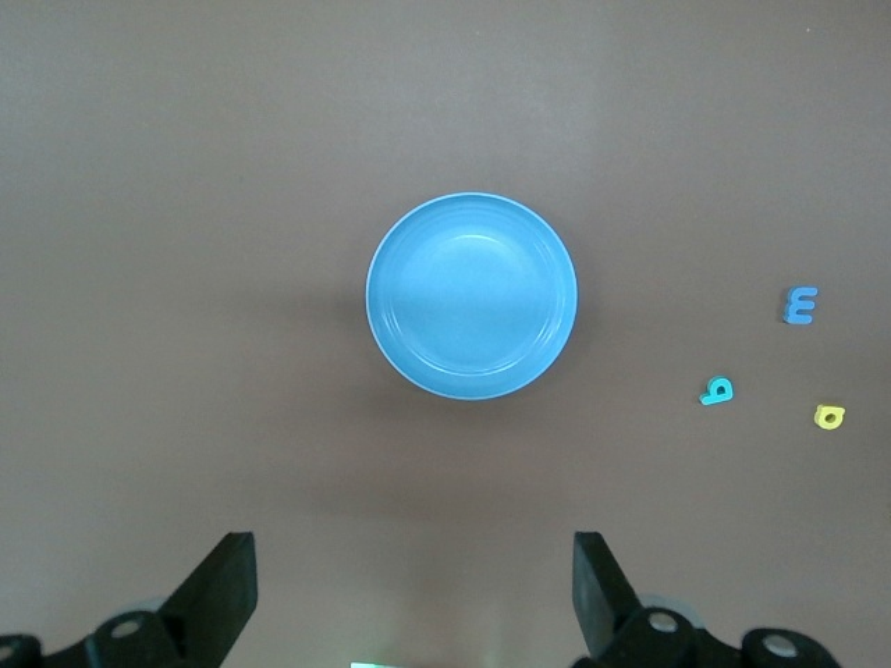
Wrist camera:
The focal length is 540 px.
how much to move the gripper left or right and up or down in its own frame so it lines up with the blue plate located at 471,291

right: 30 millimetres, then up: 77 millimetres

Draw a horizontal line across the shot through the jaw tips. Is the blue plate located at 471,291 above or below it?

above

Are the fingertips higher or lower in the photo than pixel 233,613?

higher

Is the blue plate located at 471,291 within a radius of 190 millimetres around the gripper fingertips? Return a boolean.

false

